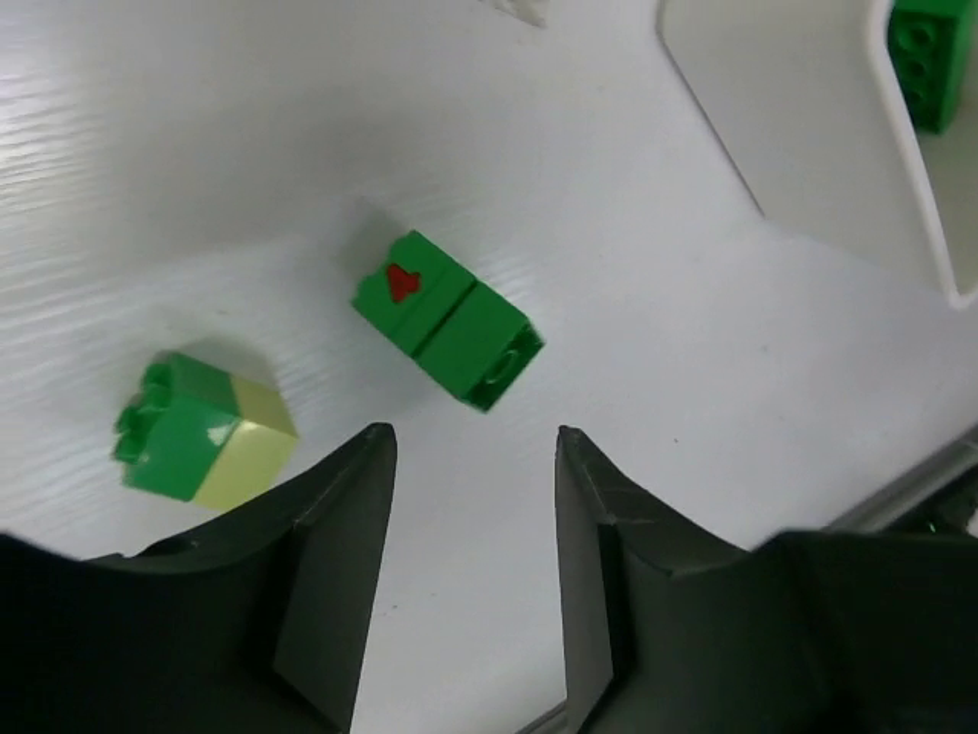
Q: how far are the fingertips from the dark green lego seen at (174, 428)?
Something like 8.3 centimeters.
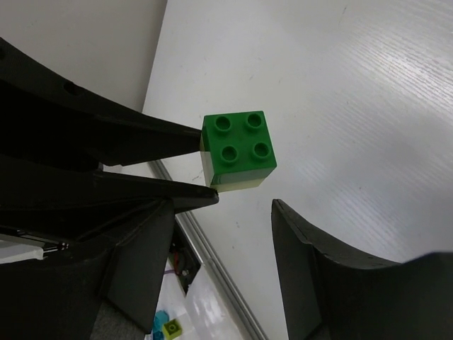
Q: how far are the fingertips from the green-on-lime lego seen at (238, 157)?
Something like 3.2 centimeters.
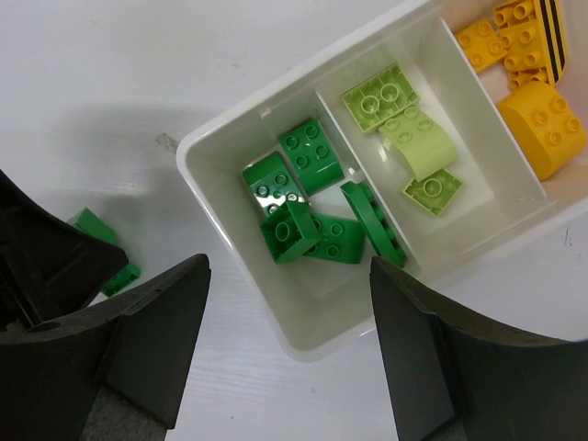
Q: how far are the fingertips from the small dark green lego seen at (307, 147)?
Something like 13.2 centimeters.
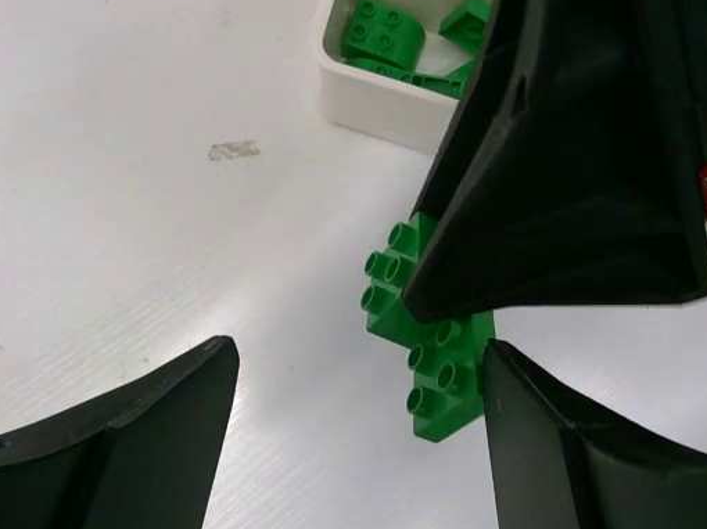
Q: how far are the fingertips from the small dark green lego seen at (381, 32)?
Something like 24.7 centimeters.
